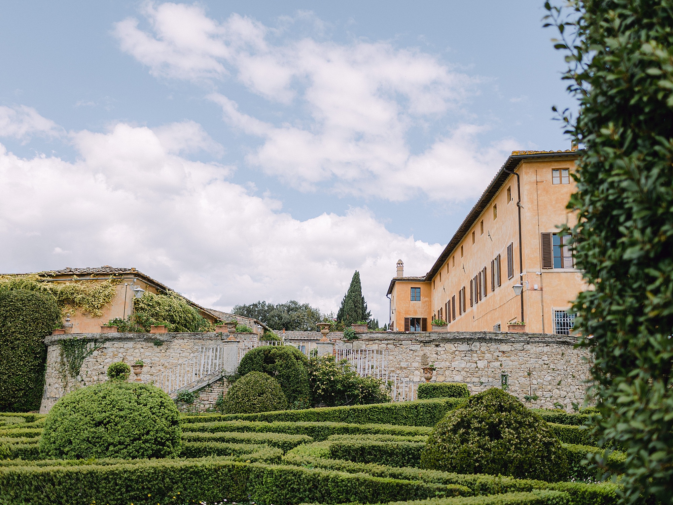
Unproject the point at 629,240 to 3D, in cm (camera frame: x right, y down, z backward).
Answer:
(159, -7, -285)

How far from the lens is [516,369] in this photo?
1647 cm

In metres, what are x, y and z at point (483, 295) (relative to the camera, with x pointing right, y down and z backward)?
(7.25, 2.12, -25.94)

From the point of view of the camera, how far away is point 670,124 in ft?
9.64

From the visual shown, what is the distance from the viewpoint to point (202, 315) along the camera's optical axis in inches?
1323

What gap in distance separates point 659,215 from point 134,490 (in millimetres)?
6536

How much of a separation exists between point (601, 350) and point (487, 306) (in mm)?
22634

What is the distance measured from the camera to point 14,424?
464 inches

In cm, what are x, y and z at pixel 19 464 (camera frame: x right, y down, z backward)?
(-426, 284, -707)

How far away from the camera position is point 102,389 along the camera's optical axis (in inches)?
315

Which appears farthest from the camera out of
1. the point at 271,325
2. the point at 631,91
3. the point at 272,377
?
the point at 271,325

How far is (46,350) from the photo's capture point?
19.5 meters

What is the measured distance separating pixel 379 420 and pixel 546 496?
740 centimetres

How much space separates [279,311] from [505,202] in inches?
1438

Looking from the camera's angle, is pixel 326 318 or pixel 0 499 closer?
pixel 0 499

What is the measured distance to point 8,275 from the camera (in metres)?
24.5

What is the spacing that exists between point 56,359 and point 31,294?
9.49ft

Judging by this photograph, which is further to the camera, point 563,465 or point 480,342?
point 480,342

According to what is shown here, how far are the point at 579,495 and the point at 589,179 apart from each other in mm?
3620

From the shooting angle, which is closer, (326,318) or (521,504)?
(521,504)

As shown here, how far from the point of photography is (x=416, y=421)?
12094 millimetres

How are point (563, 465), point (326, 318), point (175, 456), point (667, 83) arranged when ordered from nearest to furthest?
point (667, 83) → point (563, 465) → point (175, 456) → point (326, 318)

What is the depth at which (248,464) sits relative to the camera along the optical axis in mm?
6863
